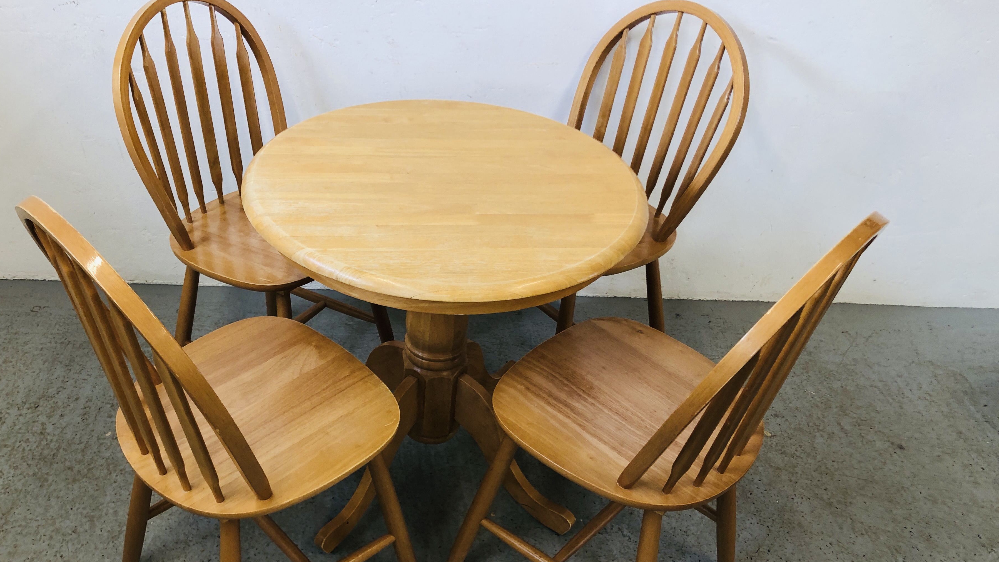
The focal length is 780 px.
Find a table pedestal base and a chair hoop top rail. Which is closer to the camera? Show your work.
Table pedestal base: at (440, 409), depth ≈ 197.9 cm
Chair hoop top rail: at (150, 335), depth ≈ 105.5 cm
Depths: 105.5 < 197.9
Closer: chair hoop top rail
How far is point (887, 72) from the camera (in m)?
2.342
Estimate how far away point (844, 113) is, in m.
2.416
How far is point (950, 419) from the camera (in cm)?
233.6
